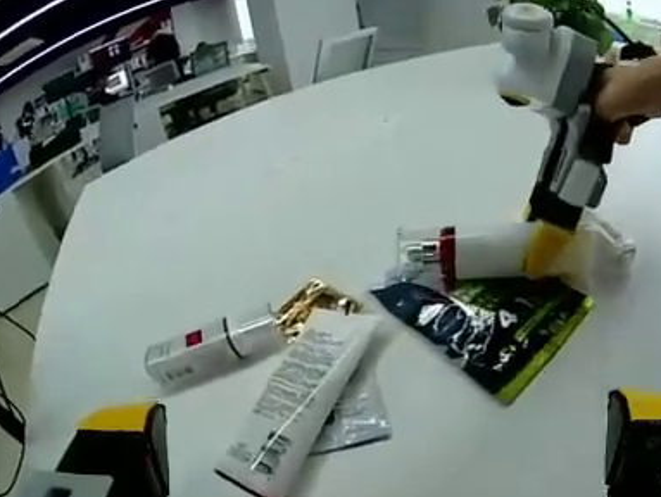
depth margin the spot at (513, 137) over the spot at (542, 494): 14.1in
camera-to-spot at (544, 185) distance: 10.5in
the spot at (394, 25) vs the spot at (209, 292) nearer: the spot at (209, 292)
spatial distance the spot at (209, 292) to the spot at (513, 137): 19.2in
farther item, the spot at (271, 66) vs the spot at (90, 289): the spot at (271, 66)
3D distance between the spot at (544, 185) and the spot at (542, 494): 9.4in
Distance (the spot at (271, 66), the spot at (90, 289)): 110.9in
